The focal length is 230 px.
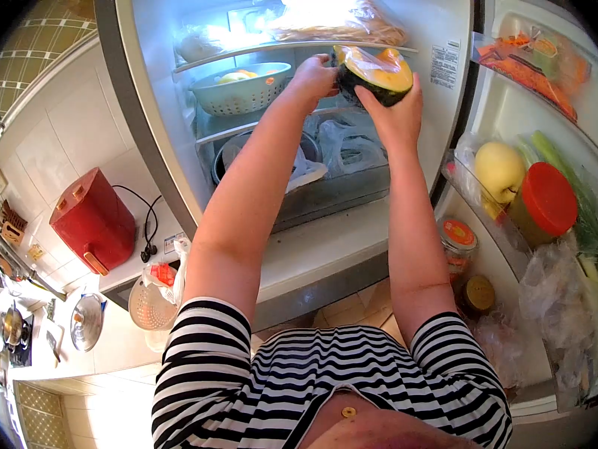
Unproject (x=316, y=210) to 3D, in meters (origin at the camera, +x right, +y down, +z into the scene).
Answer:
(0.042, -0.033, 0.558)

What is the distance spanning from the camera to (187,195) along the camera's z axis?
26.8 cm

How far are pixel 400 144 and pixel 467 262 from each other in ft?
0.85

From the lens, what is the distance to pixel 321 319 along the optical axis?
1387 mm

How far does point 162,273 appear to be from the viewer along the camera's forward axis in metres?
0.56

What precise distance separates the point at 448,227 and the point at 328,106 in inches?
12.75

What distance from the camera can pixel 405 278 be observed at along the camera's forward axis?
32.5 centimetres

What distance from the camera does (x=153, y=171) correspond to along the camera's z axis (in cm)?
22.4

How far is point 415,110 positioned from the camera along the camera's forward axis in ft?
0.89

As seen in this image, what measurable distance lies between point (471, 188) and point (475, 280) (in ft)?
0.63

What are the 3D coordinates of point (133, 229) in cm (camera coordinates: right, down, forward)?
(-59.5, 1.0, 66.5)

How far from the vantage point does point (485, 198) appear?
0.24m

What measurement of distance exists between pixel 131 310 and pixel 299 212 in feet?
1.88

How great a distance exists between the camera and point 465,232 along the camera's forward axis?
36.4 centimetres

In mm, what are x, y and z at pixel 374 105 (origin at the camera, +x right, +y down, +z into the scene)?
(106, -171, 284)

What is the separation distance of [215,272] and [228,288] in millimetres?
23

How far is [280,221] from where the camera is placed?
0.53 meters
